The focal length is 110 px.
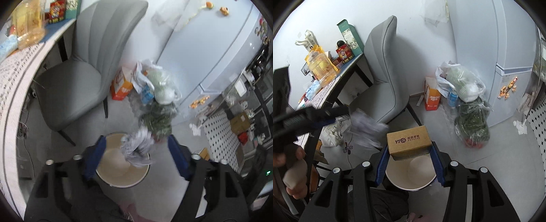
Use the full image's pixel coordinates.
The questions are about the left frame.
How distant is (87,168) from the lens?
0.214 ft

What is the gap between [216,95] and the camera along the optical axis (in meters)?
0.758

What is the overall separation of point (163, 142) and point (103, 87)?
721 millimetres

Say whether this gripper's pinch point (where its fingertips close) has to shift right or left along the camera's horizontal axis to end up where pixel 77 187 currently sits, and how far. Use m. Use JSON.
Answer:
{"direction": "left", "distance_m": 0.037}

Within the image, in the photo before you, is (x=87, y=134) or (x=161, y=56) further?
(x=161, y=56)

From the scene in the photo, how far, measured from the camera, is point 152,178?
0.755 m

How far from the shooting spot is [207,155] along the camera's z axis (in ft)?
0.507

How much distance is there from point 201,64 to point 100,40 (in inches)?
24.46

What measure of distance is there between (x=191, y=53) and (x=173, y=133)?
79.1 centimetres

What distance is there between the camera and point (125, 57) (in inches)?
33.20

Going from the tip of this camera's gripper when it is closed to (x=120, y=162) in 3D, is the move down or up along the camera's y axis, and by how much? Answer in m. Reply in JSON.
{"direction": "down", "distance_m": 0.279}

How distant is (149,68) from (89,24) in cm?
55.2

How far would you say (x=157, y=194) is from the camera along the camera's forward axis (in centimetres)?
68.1

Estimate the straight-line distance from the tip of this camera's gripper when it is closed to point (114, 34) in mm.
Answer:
402

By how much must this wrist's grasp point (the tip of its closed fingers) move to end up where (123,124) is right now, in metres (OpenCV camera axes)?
(-0.113, 0.099, 0.803)

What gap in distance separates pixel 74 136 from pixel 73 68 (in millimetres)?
529

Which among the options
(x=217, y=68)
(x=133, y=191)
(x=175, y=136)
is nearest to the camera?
(x=217, y=68)

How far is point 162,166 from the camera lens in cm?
83.5

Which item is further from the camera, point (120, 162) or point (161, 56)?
point (161, 56)

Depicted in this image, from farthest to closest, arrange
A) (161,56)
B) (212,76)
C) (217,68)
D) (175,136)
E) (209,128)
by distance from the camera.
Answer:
1. (209,128)
2. (175,136)
3. (161,56)
4. (212,76)
5. (217,68)

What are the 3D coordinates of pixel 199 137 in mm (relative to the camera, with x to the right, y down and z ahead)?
(810, 353, 1127)

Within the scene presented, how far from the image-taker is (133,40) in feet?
2.329

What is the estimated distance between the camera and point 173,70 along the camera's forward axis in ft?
2.520

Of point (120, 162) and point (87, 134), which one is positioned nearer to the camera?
point (120, 162)

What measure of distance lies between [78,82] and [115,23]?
0.355 metres

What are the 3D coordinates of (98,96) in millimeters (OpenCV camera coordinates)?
(-184, -65, 491)

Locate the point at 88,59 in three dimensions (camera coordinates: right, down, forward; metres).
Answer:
(-0.314, -0.327, 0.578)
